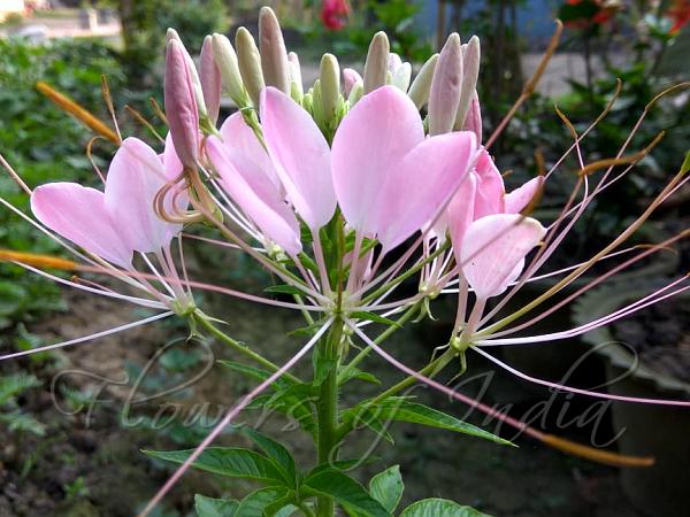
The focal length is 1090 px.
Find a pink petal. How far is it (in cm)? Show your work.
Position in the image: (372, 151)
Opposite edges: (345, 218), (396, 87)
Size in pixels = sqrt((396 - 345)**2 + (218 - 87)**2) = 141 px
Actual size ~ 2.4 cm
Distance from the camera = focal length * actual size / size in pixels = 1090 * 2.4 / 141 = 18.6 cm
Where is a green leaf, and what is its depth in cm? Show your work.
Position in the image: (429, 418)
Opposite edges: (365, 402), (512, 444)
Size in pixels = sqrt((512 - 365)**2 + (444 - 402)**2) = 153 px
Actual size ~ 2.9 cm
Distance from the camera = focal length * actual size / size in pixels = 1090 * 2.9 / 153 = 20.7 cm
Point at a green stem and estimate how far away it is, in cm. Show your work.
Position in the image: (404, 385)
Opposite edges: (337, 432), (454, 350)
Size in pixels = sqrt((454 - 337)**2 + (432 - 350)**2) = 143 px
Actual size ~ 2.7 cm
Distance from the camera = focal length * actual size / size in pixels = 1090 * 2.7 / 143 = 20.6 cm
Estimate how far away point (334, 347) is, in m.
0.218
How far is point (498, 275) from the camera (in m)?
0.196
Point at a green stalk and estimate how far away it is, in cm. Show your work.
Position in the image: (238, 345)
Opposite edges: (192, 315), (300, 382)
Size in pixels = sqrt((300 - 192)**2 + (382 - 315)**2) = 127 px
Actual size ~ 2.5 cm
Distance from the camera = focal length * actual size / size in pixels = 1090 * 2.5 / 127 = 21.5 cm
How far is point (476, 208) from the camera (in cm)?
19.6
